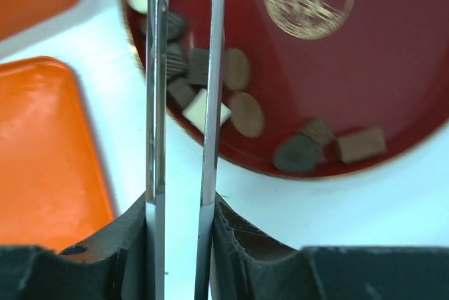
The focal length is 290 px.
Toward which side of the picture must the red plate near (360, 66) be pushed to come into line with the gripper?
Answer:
Left.
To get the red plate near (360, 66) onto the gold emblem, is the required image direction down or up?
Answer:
Up.
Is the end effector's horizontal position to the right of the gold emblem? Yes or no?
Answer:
No.
